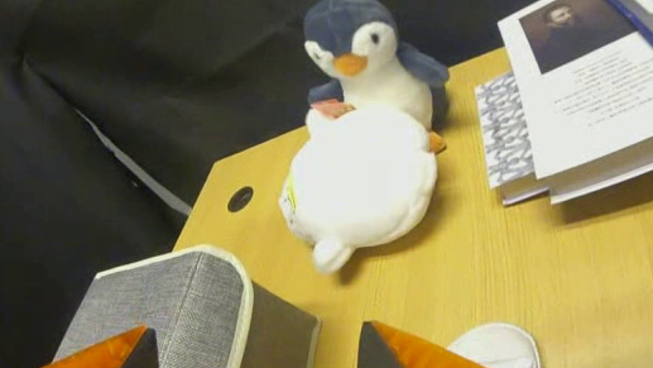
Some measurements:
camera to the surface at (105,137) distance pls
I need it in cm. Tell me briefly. The surface at (105,137) sits about 93.8 centimetres away.
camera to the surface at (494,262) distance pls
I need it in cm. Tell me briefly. The surface at (494,262) sits about 36.0 centimetres away.
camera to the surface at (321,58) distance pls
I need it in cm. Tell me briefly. The surface at (321,58) sits about 40.2 centimetres away.
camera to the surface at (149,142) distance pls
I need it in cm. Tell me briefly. The surface at (149,142) sits about 89.3 centimetres away.
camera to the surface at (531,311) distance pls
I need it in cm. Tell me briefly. The surface at (531,311) sits about 30.4 centimetres away.
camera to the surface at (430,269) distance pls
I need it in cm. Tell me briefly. The surface at (430,269) sits about 39.4 centimetres away.
